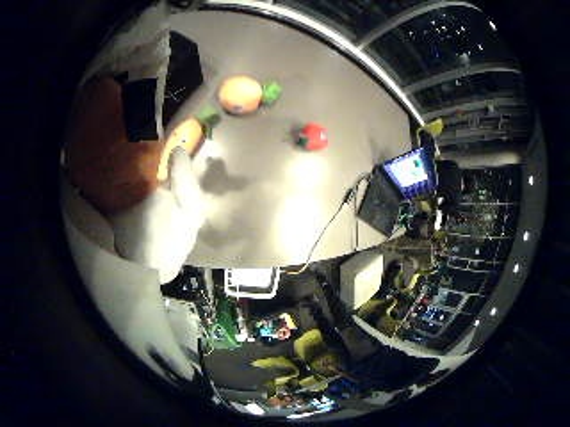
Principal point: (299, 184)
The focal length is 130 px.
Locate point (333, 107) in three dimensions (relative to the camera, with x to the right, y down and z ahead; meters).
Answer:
(0.122, -0.274, 0.471)

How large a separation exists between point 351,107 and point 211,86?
530 millimetres

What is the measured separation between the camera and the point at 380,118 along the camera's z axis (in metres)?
0.622

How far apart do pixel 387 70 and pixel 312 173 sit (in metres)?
2.550

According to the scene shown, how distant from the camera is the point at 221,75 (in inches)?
11.29

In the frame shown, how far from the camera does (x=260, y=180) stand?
34.6cm

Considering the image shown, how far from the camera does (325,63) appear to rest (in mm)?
457

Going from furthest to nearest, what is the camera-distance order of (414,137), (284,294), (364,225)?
(414,137) → (284,294) → (364,225)

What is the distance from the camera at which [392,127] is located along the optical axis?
0.686m

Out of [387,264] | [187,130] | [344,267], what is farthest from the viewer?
[387,264]

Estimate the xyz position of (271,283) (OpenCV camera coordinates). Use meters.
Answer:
(-0.239, 0.823, 0.857)

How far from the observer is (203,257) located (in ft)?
0.871

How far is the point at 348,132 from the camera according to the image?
501 millimetres

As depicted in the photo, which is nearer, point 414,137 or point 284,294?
point 284,294

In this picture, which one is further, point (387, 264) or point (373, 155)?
point (387, 264)

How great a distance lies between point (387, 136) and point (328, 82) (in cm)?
43.9

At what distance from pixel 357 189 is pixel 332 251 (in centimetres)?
25.9

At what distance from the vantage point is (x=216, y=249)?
28.3 cm

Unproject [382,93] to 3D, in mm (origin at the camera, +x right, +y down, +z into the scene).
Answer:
(494, -528, 656)

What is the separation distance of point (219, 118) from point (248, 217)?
273 mm

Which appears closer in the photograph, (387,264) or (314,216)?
(314,216)

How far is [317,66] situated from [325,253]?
72.8 cm

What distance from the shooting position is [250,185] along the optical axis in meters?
0.333
